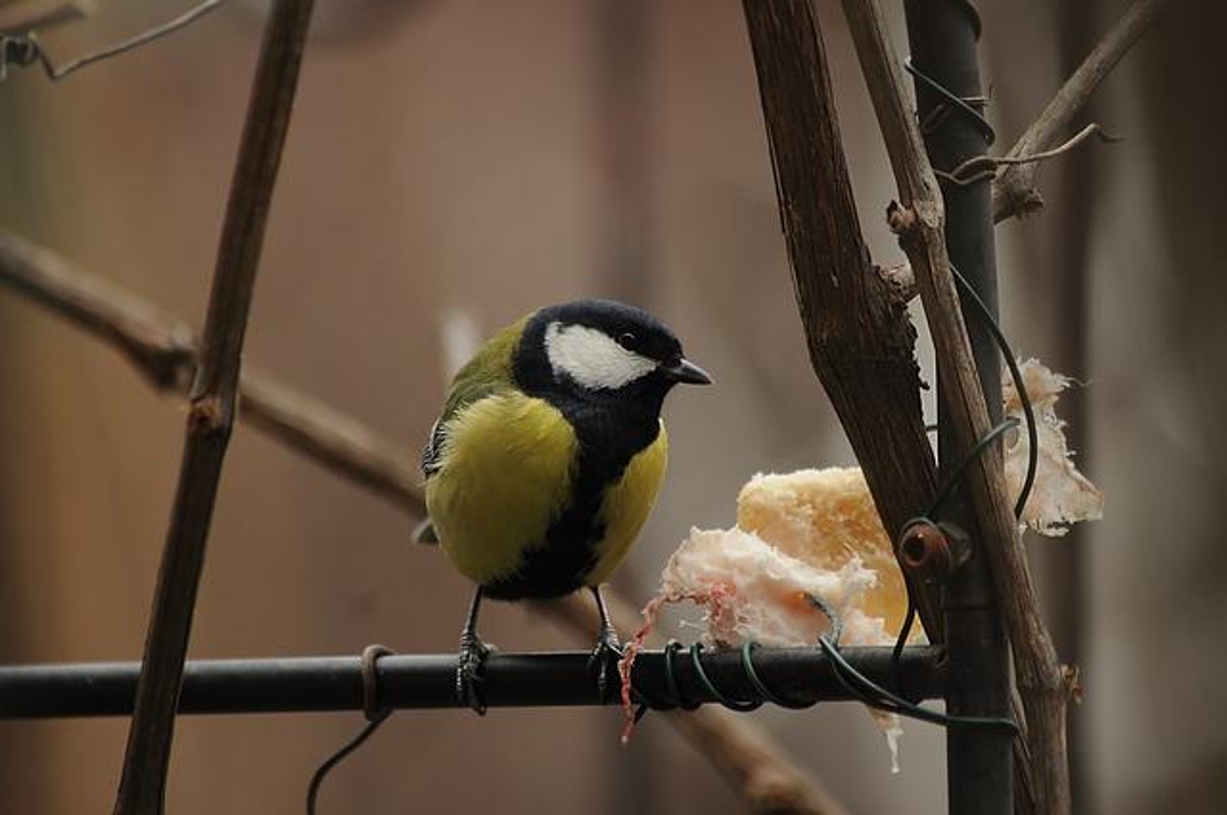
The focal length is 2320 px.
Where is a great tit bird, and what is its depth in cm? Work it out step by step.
Position in the image: (549, 461)
Endpoints: (461, 698), (614, 303)
Apparent size = √((614 − 461)² + (698 − 303)²) = 424 px
True size ≈ 8.6 cm
Distance from the camera = focal length × true size / apparent size = 2320 × 8.6 / 424 = 47.1 cm
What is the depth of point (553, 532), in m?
0.463
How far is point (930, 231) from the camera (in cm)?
33.5
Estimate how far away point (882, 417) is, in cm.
35.1
